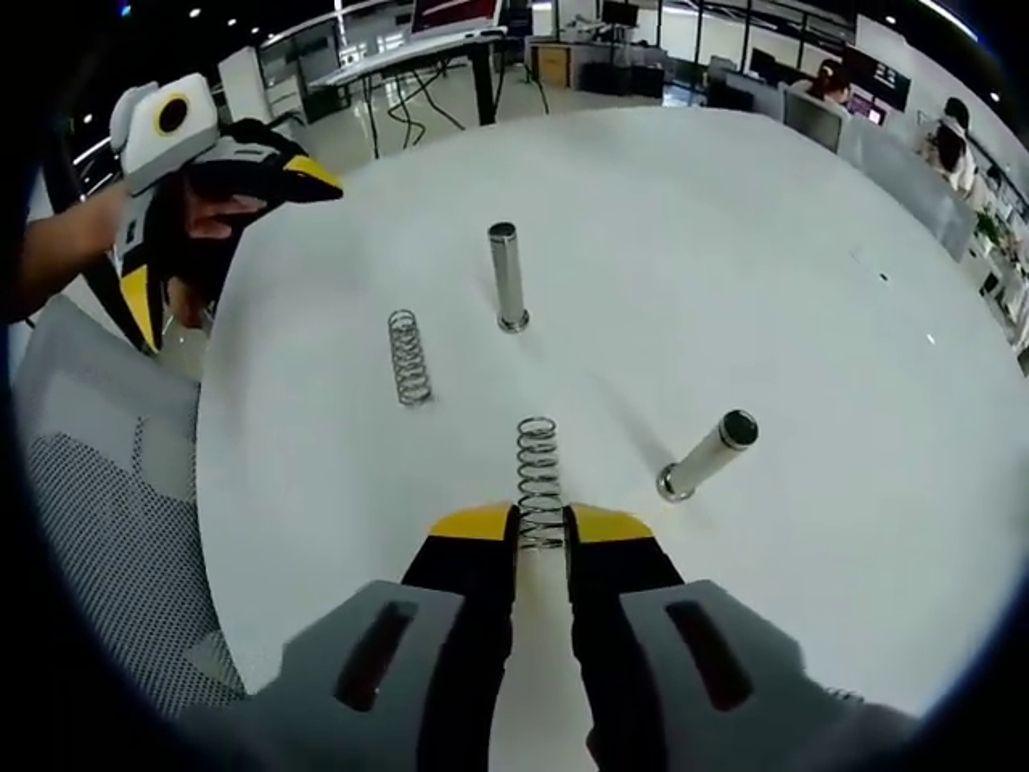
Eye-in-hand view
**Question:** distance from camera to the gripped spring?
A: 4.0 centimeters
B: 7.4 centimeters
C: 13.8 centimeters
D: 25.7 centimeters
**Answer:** C: 13.8 centimeters

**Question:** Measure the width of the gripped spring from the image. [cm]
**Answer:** 1.7 centimeters

